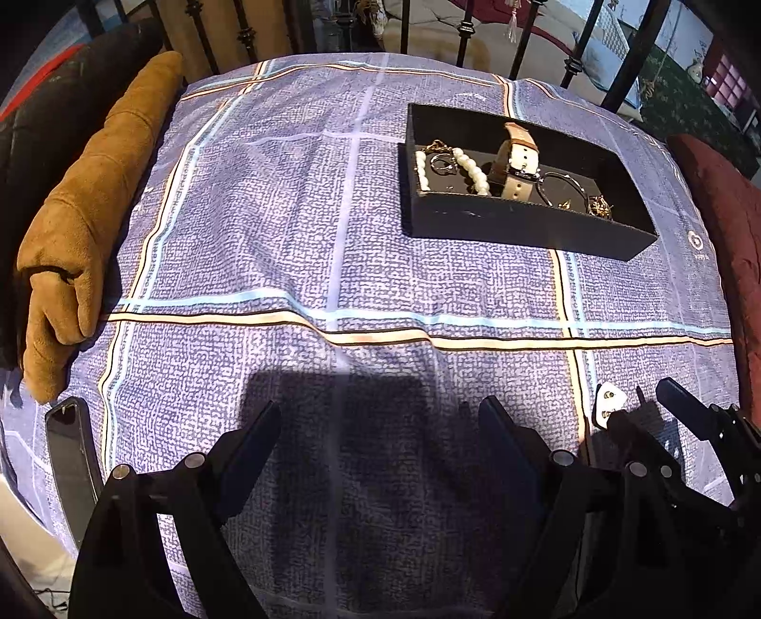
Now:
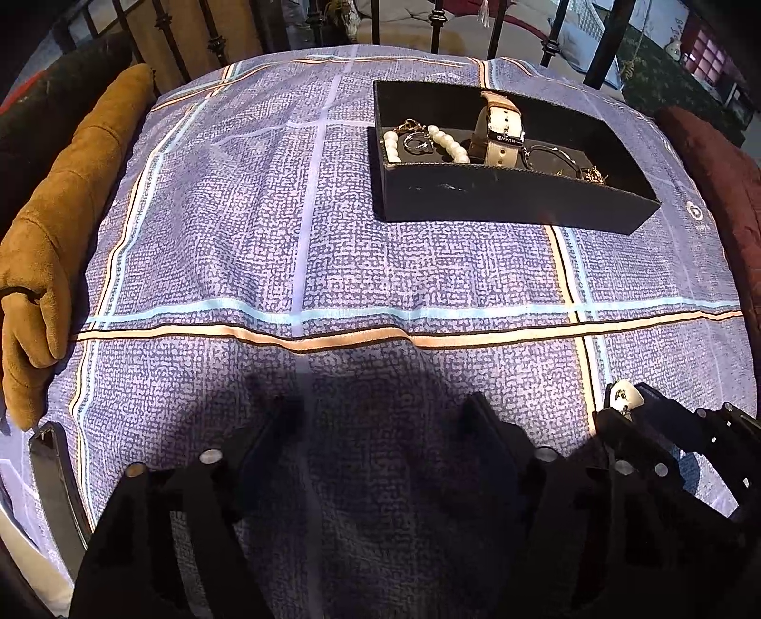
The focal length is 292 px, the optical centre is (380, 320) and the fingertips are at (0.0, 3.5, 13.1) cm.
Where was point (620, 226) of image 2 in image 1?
[619, 254]
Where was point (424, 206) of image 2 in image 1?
[446, 227]
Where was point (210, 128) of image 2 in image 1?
[246, 127]
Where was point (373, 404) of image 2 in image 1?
[398, 392]
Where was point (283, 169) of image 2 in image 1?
[321, 178]
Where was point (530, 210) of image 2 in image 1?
[538, 237]
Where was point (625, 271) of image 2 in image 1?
[618, 295]
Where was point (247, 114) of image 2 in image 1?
[283, 116]
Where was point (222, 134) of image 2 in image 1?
[258, 134]
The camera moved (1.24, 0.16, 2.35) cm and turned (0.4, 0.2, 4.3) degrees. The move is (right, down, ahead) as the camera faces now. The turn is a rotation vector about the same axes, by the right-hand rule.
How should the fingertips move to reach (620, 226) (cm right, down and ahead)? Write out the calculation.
In image 1: (619, 254)
Lens distortion: too large to triangulate
Depth by eye: about 15.1 cm
Right of the camera: about 17.5 cm
Down from the camera: about -6.9 cm
From the fingertips = (right, down, depth) - fingertips = (17.5, -6.9, 15.1) - (0.0, 3.5, 13.1) = (17.5, -10.4, 2.0) cm
Is that point where the fingertips would close? no
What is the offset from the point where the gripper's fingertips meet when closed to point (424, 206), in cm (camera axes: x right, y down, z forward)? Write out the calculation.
In image 1: (446, 227)
Lens distortion: small
Corrected for the turn = (446, 227) rotated by (-0.4, -0.2, -4.3) degrees = (438, 225)
Parallax in y = 225 - 206 = 19 px
Pixels from centre = 225 - 320 = -95 px
Depth = (focal length * move down - pixels from centre * move ahead) / parallax = (292 * 0.16 - (-95) * 2.35) / 19 = (46.72 - (-223.25)) / 19 = 269.97 / 19 = 14.2 cm
Right of the camera: about 2.3 cm
Down from the camera: about -5.9 cm
From the fingertips = (right, down, depth) - fingertips = (2.3, -5.9, 14.2) - (0.0, 3.5, 13.1) = (2.3, -9.4, 1.1) cm
Is that point where the fingertips would close? no
